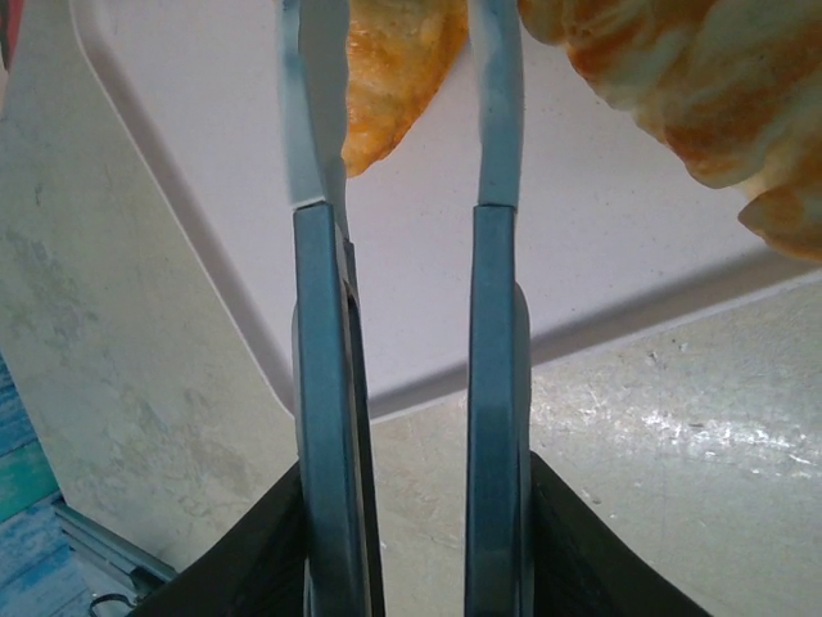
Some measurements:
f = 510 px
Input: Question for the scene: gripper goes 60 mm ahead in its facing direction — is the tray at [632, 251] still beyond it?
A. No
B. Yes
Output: B
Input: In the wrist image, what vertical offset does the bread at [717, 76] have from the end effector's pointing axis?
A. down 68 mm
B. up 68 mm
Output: B
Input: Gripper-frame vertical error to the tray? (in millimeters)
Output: Up 15 mm.
